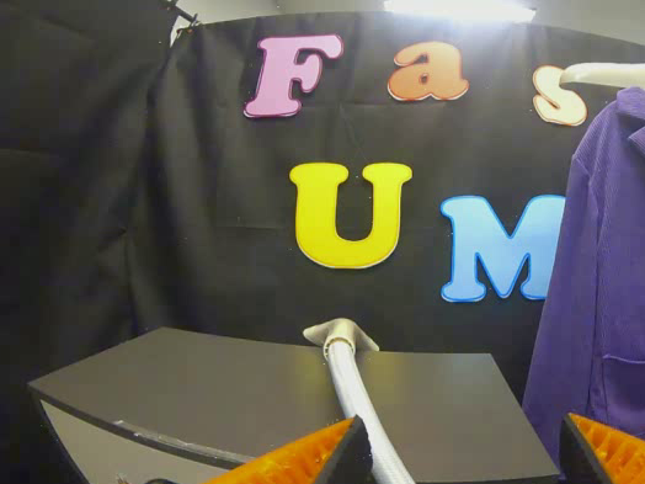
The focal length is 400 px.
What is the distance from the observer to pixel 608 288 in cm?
36.7

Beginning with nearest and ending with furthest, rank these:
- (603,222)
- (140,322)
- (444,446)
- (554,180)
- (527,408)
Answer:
1. (444,446)
2. (603,222)
3. (527,408)
4. (554,180)
5. (140,322)

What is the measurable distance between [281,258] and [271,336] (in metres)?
0.230

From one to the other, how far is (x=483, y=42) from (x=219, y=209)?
3.053ft

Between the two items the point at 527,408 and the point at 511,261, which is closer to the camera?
the point at 527,408

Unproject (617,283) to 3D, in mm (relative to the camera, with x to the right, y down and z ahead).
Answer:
(327, 55, 364)

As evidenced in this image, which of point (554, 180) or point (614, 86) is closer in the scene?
point (614, 86)

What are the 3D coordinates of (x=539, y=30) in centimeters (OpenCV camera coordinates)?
(62.1, -80.4, 99.1)

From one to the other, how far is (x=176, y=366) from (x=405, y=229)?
703 millimetres

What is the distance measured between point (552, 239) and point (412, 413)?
2.563ft

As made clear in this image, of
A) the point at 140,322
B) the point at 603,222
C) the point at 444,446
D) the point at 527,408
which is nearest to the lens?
the point at 444,446

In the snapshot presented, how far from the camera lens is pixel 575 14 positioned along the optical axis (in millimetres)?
2112

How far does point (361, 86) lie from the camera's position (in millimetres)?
1059

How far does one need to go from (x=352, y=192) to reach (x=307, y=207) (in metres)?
0.126

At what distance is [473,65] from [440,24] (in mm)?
211

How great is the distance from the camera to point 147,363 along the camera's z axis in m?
0.489

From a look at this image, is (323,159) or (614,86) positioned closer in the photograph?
(614,86)

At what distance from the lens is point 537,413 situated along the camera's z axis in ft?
1.379

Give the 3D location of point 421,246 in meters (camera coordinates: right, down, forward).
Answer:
(0.250, 0.014, 1.002)

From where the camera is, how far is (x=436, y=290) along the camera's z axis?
984 mm

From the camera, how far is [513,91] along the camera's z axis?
3.160 ft

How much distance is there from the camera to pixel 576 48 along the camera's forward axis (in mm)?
966

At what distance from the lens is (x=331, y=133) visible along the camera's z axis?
3.481 feet
